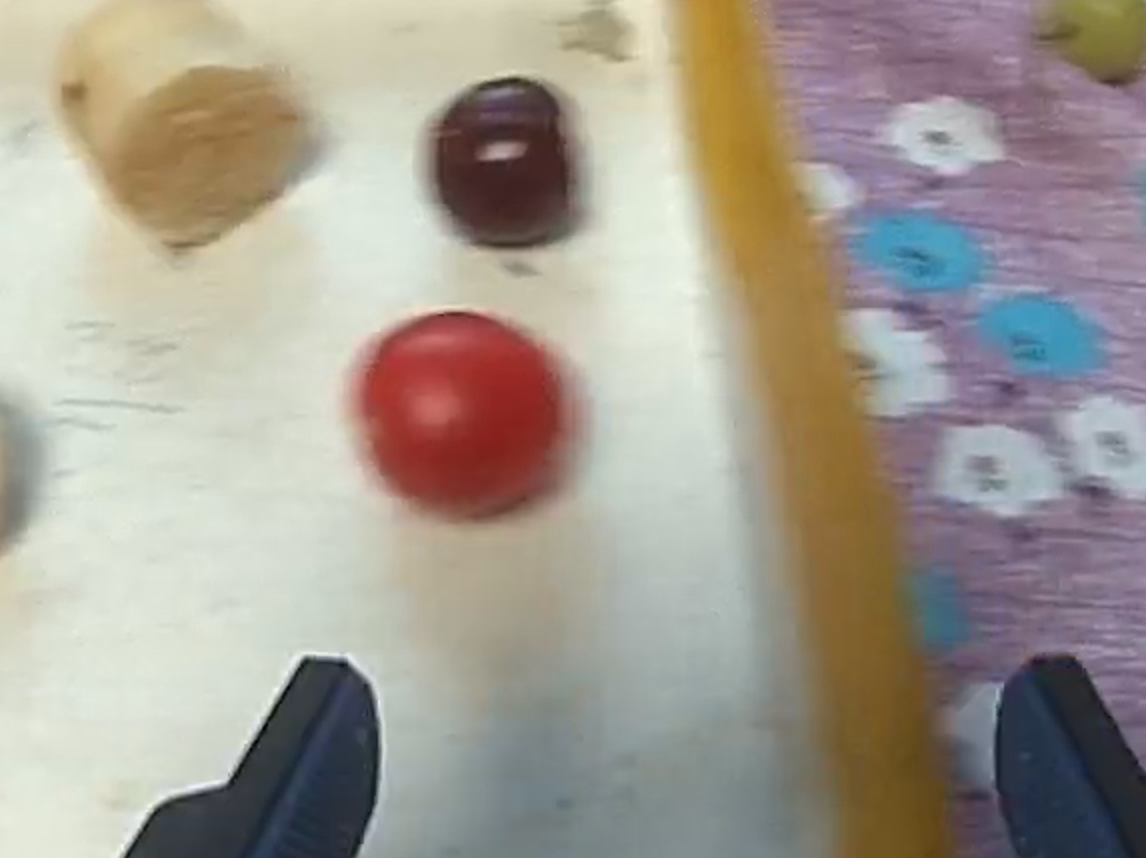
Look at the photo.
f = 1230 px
How wide is the red tomato @ [461, 401] from the gripper's point of view? Answer in inches. Just the number.
1.2
What is the depth value of the red tomato @ [461, 401]? Answer in inches. Just the number.
6.7
